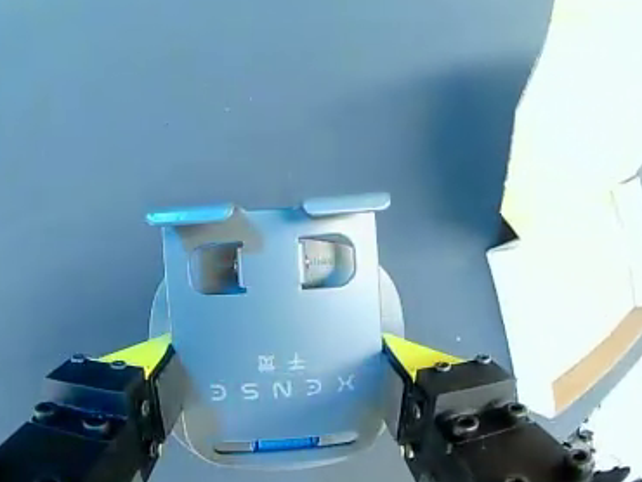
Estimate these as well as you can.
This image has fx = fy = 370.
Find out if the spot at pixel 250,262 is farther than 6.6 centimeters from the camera yes
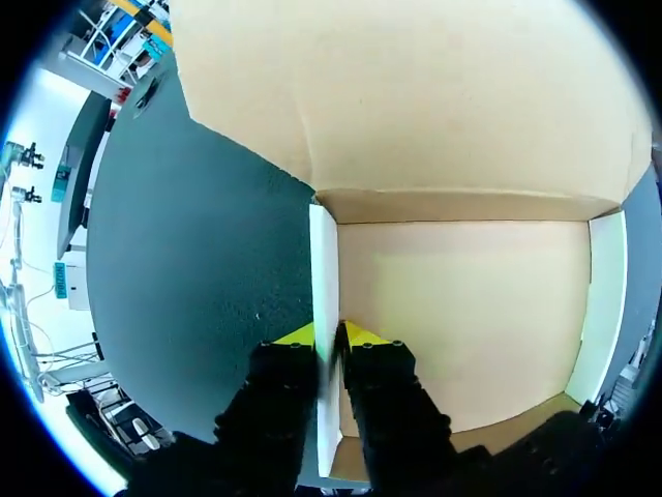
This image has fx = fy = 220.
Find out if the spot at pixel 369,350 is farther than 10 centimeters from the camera no
